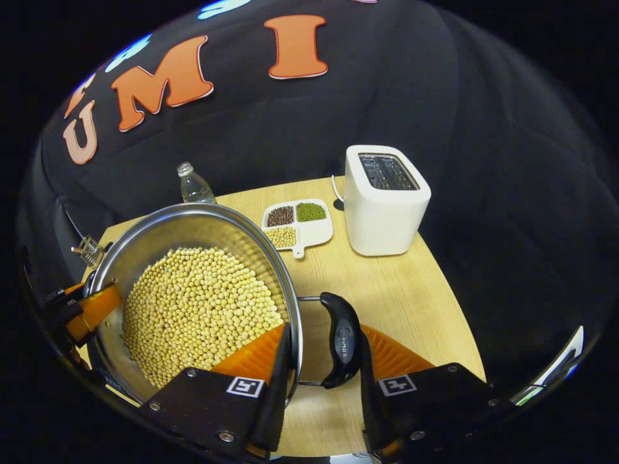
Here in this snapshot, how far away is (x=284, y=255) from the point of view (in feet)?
1.383

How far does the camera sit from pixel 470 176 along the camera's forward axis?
558mm

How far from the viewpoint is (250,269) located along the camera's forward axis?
0.660 ft

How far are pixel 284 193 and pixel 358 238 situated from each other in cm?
30.7

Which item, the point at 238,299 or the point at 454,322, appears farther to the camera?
the point at 454,322

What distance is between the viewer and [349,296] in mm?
336

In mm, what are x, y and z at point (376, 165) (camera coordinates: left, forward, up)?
(-119, 350, 138)

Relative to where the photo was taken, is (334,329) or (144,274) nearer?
(334,329)

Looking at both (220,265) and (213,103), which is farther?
(213,103)

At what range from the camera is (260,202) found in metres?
0.573

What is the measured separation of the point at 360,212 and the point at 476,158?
0.563 metres

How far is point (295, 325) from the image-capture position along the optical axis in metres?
0.117

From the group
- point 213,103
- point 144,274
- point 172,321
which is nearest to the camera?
point 172,321

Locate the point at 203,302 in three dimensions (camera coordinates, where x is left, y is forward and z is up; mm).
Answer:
(107, 182, -77)

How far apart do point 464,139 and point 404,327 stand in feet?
2.281

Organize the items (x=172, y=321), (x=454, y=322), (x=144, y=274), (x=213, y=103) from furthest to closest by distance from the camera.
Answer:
(x=213, y=103) > (x=454, y=322) > (x=144, y=274) > (x=172, y=321)

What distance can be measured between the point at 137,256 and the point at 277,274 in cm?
19.3

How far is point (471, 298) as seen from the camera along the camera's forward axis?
673 millimetres

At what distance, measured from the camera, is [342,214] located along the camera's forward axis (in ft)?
1.631

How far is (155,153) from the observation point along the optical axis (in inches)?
19.70

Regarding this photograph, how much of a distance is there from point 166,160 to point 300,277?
59.6 centimetres

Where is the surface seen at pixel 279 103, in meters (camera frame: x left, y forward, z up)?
(0.083, 0.489, 0.411)

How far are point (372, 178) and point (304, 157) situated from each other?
0.384 meters
